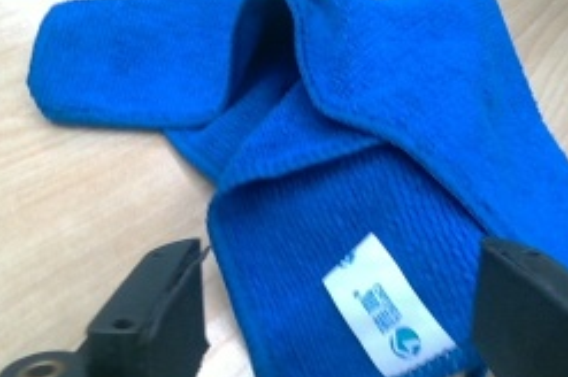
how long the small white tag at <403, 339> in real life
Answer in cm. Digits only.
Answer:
3.4
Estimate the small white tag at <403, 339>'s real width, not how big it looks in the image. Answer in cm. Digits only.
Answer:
1.9
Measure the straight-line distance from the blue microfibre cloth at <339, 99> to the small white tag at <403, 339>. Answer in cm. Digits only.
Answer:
6.7
